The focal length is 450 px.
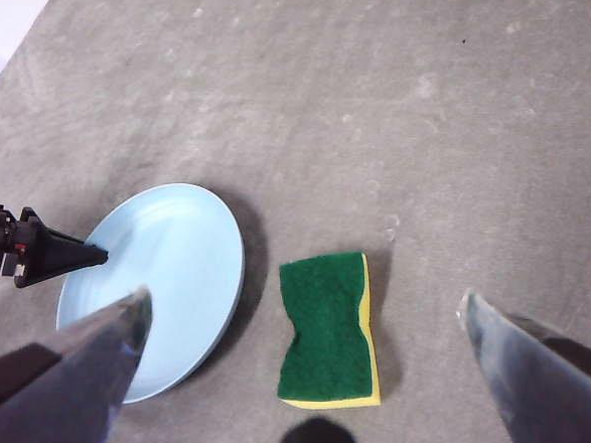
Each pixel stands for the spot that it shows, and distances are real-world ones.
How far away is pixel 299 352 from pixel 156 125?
1.174 ft

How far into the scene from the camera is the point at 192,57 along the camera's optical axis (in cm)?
58.0

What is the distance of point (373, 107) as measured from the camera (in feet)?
1.372

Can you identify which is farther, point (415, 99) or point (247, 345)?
point (415, 99)

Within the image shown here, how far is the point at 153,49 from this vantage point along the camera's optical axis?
24.79 inches

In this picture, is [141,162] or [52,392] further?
[141,162]

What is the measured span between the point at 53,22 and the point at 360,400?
0.850m

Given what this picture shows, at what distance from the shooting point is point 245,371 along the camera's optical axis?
36.6 centimetres

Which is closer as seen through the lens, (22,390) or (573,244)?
(22,390)

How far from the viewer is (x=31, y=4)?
86.4 cm

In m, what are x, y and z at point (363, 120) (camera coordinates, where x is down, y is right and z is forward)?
(-0.094, 0.063, 0.416)

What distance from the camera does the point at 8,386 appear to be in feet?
0.262

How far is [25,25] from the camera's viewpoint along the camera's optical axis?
86.0 cm

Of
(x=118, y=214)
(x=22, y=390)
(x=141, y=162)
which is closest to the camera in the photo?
(x=22, y=390)

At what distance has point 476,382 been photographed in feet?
0.948

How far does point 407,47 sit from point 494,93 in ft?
0.341

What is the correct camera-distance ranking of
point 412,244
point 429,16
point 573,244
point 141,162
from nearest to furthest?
point 573,244
point 412,244
point 429,16
point 141,162

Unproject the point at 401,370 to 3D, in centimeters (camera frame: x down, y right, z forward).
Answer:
(10.2, 7.3, 31.3)

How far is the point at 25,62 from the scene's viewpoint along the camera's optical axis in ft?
2.618

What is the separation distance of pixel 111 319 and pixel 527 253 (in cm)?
28.2

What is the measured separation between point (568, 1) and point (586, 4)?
15 millimetres

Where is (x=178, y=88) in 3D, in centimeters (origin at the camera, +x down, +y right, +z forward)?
(-16.6, -14.4, 56.6)

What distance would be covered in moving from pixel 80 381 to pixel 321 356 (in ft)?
0.739
